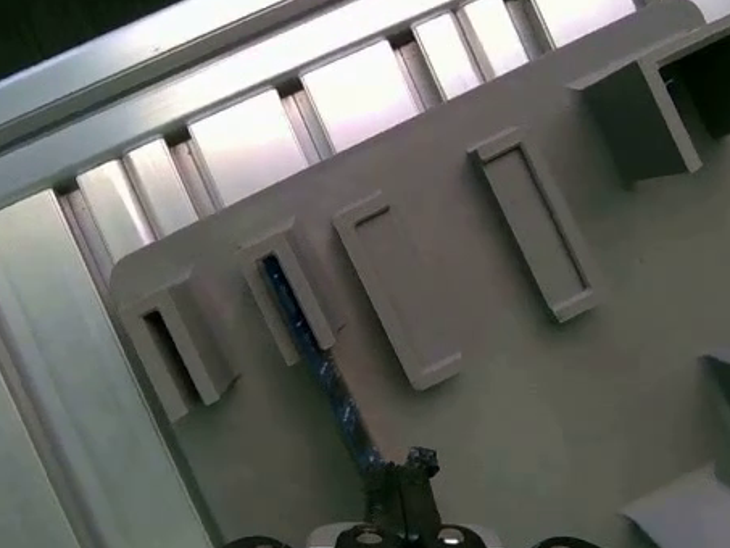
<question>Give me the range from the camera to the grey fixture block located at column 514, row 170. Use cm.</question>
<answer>About 19.2 cm.</answer>
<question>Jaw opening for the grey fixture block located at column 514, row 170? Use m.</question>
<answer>0.019 m</answer>
